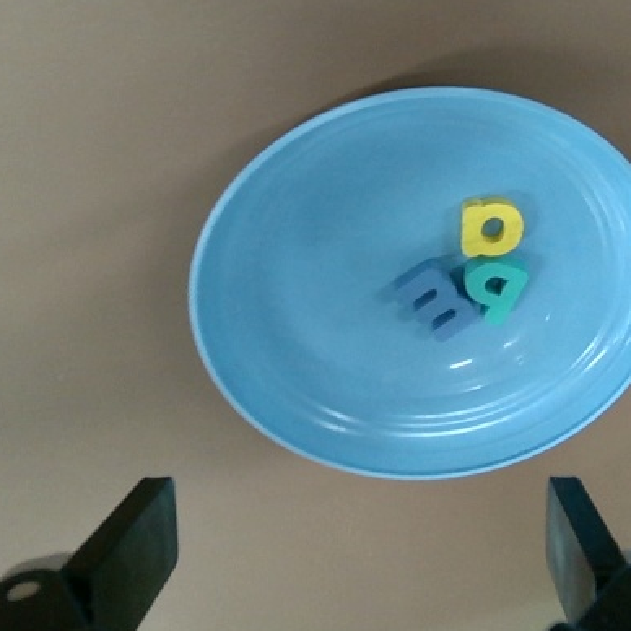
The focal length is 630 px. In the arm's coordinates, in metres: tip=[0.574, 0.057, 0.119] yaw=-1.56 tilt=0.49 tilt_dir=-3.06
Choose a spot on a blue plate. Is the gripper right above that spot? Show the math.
Blue plate: pixel (353, 197)
Where the gripper would land: (366, 251)
Error right in the image ≈ -0.004 m
Error up in the image ≈ 0.025 m
Image right, in the arm's axes = (cos(yaw), sin(yaw)) = (cos(-1.56), sin(-1.56)) = (0.011, -1.000)
Image up, in the arm's axes = (-sin(yaw), cos(yaw)) = (1.000, 0.011)
Move = error right * image right + error up * image up = -0.004 * (0.011, -1.000) + 0.025 * (1.000, 0.011) = (0.025, 0.004) m
New position = tip + move = (0.574, 0.057) + (0.025, 0.004) = (0.599, 0.061) m
Distance to move = sqrt(0.025^2 + 0.004^2) = 0.025 m
Lined up (within 0.02 m)? 0.025 >= 0.02, so no
